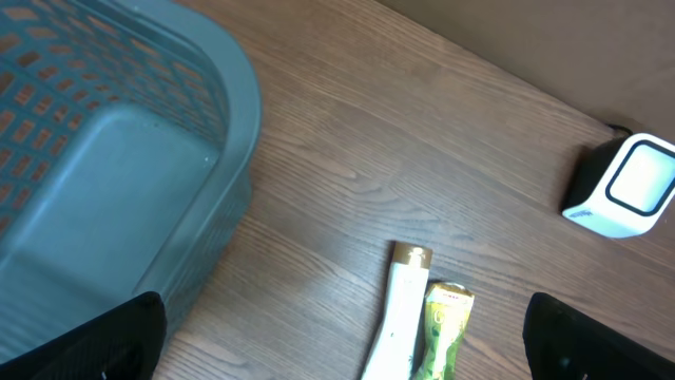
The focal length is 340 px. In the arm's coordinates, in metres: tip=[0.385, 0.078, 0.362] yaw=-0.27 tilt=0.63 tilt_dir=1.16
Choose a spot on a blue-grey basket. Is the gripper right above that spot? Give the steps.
Blue-grey basket: pixel (146, 198)
Spot straight below the gripper: (309, 262)
Offset right in the image ≈ -0.213 m
Offset up in the image ≈ 0.078 m
Image right, in the arm's axes = (cos(yaw), sin(yaw)) = (cos(-0.27), sin(-0.27)) = (0.964, -0.267)
Image up, in the arm's axes = (-sin(yaw), cos(yaw)) = (0.267, 0.964)
Move = offset right × image right + offset up × image up = -0.213 × (0.964, -0.267) + 0.078 × (0.267, 0.964) = (-0.185, 0.132) m
Target = tip + move = (0.385, 0.078) + (-0.185, 0.132) = (0.200, 0.210) m
Distance to move = √((-0.185)² + 0.132²) = 0.227 m
Lined up (within 0.02 m)? 0.227 ≥ 0.02, so no
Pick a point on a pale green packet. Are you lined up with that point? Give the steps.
Pale green packet: pixel (448, 304)
Spot straight below the gripper: (309, 262)
Offset right in the image ≈ 0.170 m
Offset up in the image ≈ -0.047 m
Image right, in the arm's axes = (cos(yaw), sin(yaw)) = (cos(-0.27), sin(-0.27)) = (0.964, -0.267)
Image up, in the arm's axes = (-sin(yaw), cos(yaw)) = (0.267, 0.964)
Move = offset right × image right + offset up × image up = 0.170 × (0.964, -0.267) + (-0.047) × (0.267, 0.964) = (0.151, -0.091) m
Target = tip + move = (0.385, 0.078) + (0.151, -0.091) = (0.536, -0.013) m
Distance to move = √(0.151² + (-0.091)²) = 0.176 m
Lined up (within 0.02 m)? 0.176 ≥ 0.02, so no
